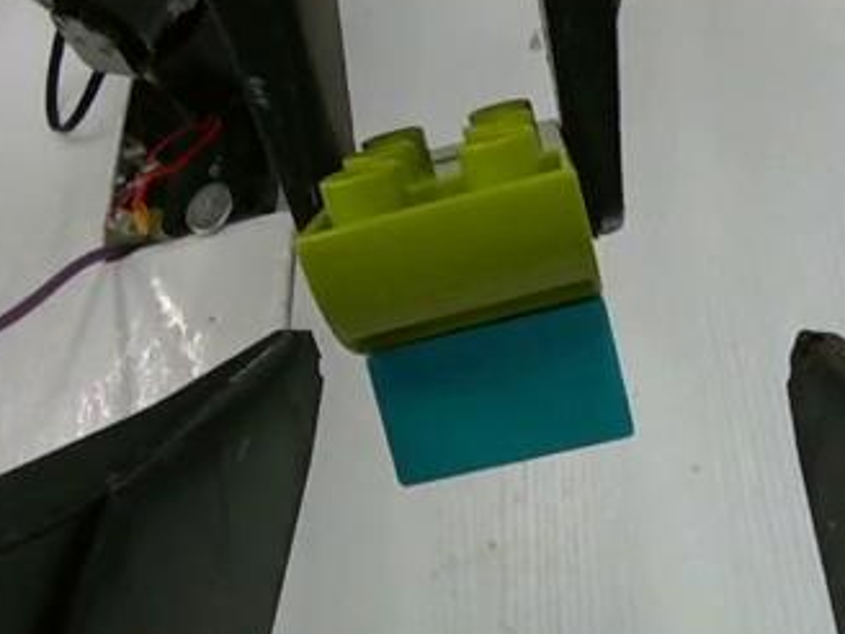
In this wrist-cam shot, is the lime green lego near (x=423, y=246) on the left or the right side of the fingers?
left
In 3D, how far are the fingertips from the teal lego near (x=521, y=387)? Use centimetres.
2.5
